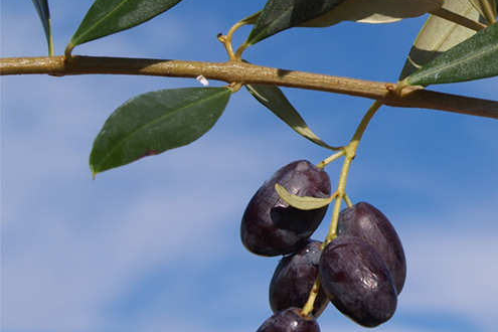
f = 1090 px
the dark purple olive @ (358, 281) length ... 2 cm
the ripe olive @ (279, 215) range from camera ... 25 cm
